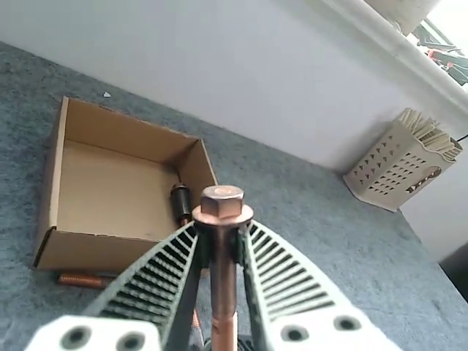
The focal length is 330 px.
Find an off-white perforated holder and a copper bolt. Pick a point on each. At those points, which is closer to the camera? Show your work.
Off-white perforated holder: pixel (398, 165), depth ≈ 60.9 cm
Copper bolt: pixel (223, 273), depth ≈ 11.4 cm
Compare the depths: 11.4 < 60.9
Answer: copper bolt
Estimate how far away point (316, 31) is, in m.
0.472
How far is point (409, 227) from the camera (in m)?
0.713
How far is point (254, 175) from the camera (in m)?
0.505
